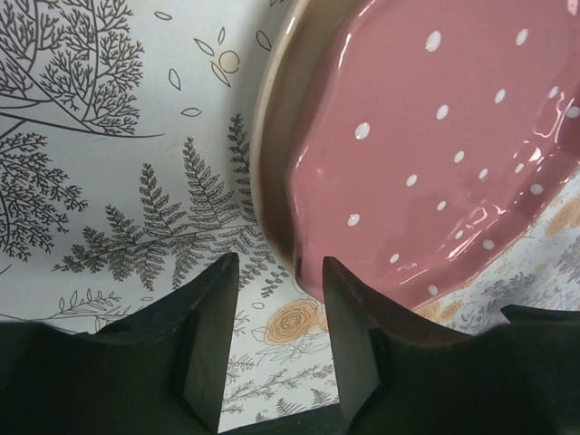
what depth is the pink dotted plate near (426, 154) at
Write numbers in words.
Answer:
Six inches
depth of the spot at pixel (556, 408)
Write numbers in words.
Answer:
One inch
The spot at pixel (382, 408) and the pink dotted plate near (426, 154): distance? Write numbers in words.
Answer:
Five inches
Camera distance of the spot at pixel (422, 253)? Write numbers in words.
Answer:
Eight inches
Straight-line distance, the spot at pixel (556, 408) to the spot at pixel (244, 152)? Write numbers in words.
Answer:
Five inches
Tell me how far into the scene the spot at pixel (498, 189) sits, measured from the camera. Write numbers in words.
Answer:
Eight inches
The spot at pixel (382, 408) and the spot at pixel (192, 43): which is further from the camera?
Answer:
The spot at pixel (192, 43)
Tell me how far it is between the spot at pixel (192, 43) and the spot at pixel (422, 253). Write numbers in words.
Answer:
Seven inches
